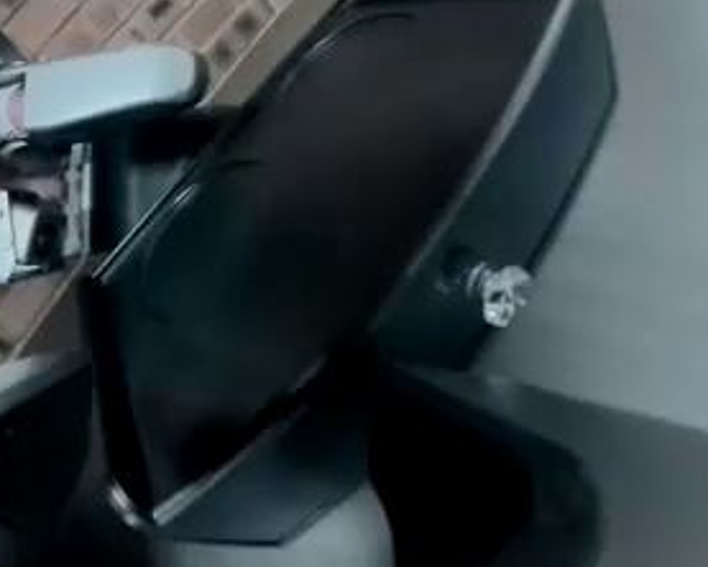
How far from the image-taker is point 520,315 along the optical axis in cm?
15.8

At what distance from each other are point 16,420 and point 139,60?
0.395 feet

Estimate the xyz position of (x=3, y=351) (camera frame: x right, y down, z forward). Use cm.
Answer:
(-52.2, 14.4, 45.2)

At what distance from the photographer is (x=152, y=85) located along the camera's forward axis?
0.108 metres

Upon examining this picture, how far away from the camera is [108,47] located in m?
0.399

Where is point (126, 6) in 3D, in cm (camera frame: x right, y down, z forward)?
(-30.9, -39.7, 39.1)

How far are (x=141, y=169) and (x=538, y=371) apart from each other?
0.691 feet

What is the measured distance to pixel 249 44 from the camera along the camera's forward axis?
0.561 meters

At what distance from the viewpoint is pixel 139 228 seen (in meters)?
0.193

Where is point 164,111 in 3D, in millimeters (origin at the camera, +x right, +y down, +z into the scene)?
(-65, -60, 116)

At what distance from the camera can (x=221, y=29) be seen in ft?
1.682

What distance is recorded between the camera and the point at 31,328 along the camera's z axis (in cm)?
47.3

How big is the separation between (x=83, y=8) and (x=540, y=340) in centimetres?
61.4

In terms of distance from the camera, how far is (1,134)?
109mm

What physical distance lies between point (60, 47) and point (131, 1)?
13.3 cm

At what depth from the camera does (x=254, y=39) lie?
1.849ft

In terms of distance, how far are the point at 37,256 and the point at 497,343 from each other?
0.204 m
